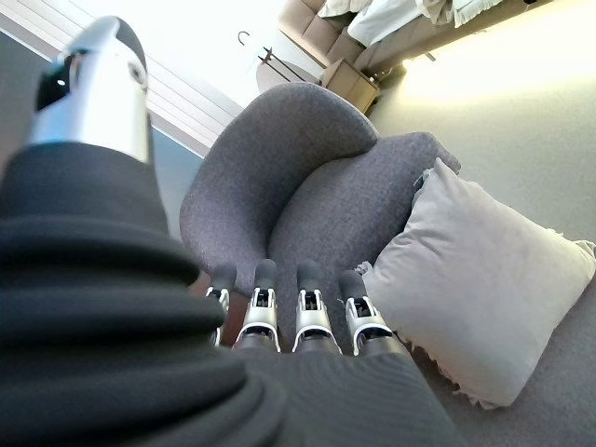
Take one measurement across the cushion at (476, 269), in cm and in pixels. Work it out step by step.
Actual span ≈ 35.7 cm
Opposite edges: (425, 350), (514, 210)
Apparent span = √((514 - 425)² + (350 - 210)²) = 166 px
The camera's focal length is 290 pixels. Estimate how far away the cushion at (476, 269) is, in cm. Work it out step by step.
Distance = focal length × actual span / apparent span = 290 × 35.7 / 166 = 62.4 cm
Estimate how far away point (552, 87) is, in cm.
95.2
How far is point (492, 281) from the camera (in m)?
0.584
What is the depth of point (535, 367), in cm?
59.7
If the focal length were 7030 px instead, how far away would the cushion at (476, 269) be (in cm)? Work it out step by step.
Distance = focal length × actual span / apparent span = 7030 × 35.7 / 166 = 1511.9 cm
